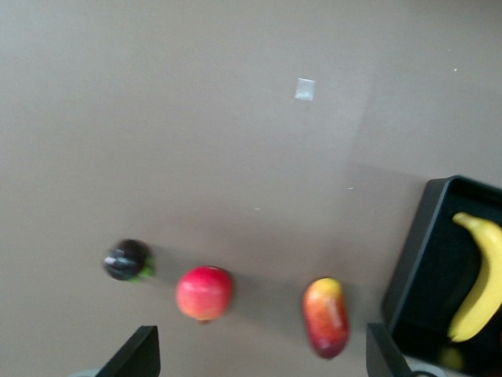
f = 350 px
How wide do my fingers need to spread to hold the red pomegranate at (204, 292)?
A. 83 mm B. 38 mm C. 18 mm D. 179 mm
A.
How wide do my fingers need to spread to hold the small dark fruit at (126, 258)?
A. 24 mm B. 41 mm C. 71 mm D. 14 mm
C.
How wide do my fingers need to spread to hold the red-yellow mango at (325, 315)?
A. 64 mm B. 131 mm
A.
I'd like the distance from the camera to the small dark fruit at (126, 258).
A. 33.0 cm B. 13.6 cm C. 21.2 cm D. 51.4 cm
D.
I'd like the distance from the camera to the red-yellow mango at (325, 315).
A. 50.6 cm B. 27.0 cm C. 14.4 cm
A.
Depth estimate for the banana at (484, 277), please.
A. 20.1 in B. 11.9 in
A.
